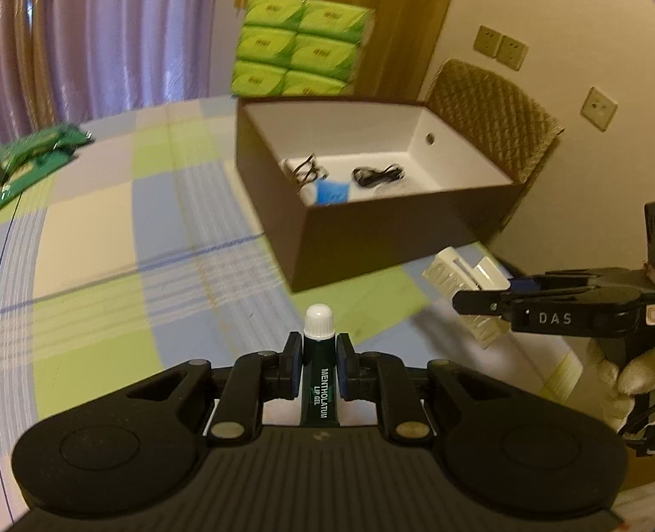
Query: Looking from the camera, how much further away is pixel 400,116 than the checked cloth at 115,256? [metres]
Result: about 0.202 m
Query: How much deeper does the brown box at 369,244 sit in the image than the dark green lip gel tube at 319,383? [metres]
Result: about 0.186 m
Query: For this image, is pixel 187,26 less than 0.4 m away from the camera?
Result: nope
Query: Nearer to camera: pixel 323,144, or pixel 390,466?
Result: pixel 390,466
Query: Let me know the depth of pixel 404,424. [metres]
Result: about 0.063 m
